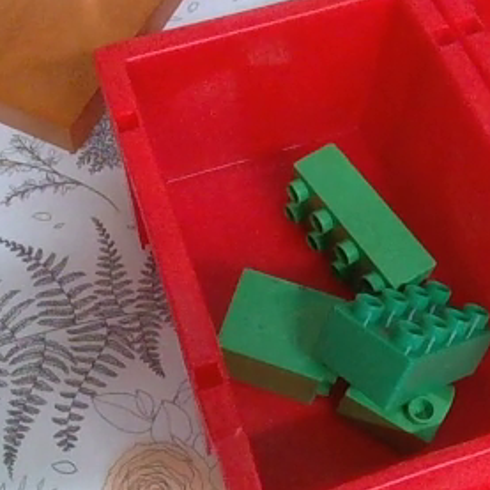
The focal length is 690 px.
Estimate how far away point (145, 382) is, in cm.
26.9
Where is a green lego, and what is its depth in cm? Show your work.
Position in the image: (344, 211)
Edges: (295, 163), (400, 284)
Size in pixels = √((400 − 295)² + (284 − 163)²) = 160 px
Physical size ≈ 6.2 cm
Distance from the camera = focal length × physical size ÷ size in pixels = 690 × 6.2 ÷ 160 = 26.7 cm
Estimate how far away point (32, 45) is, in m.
0.323
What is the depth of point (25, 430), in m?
0.264
